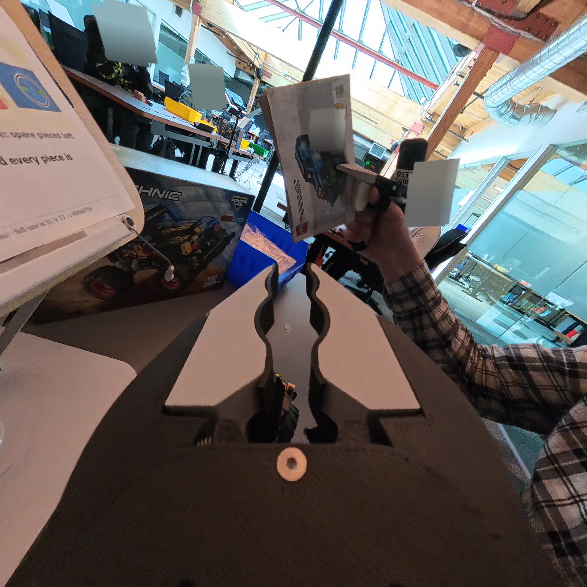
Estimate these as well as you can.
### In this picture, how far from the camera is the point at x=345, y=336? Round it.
3 inches

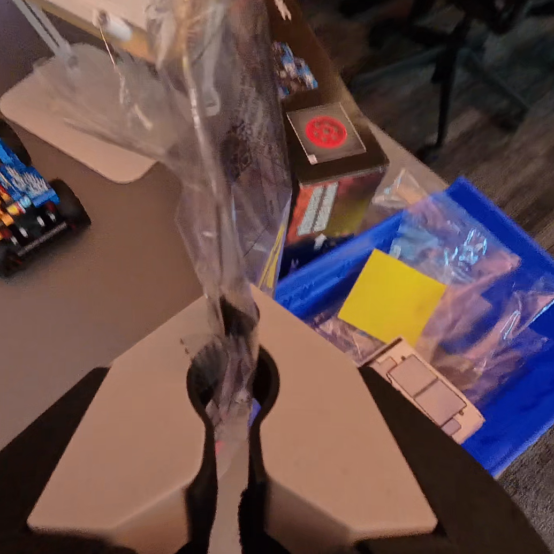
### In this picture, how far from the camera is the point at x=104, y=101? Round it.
23 inches

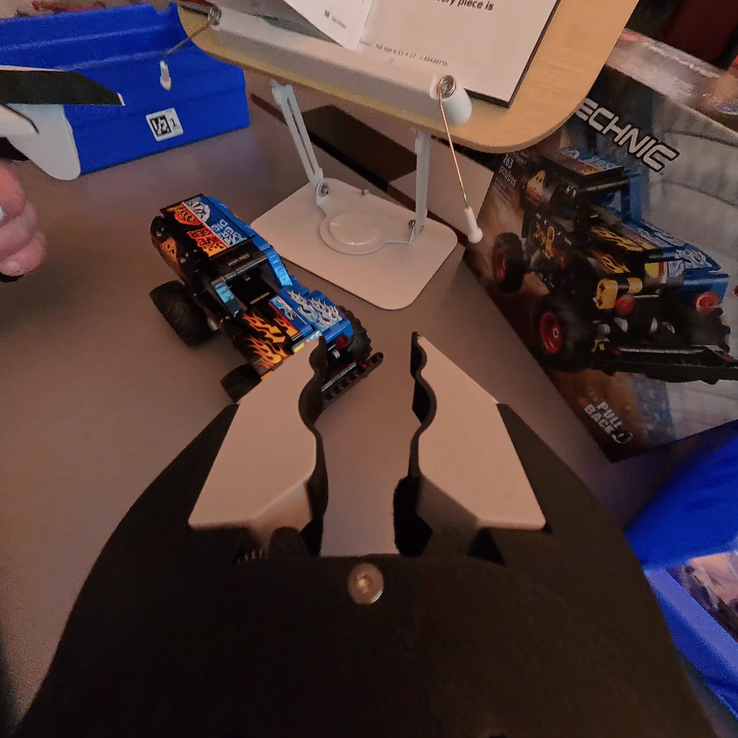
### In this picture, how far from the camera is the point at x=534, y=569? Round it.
2 inches

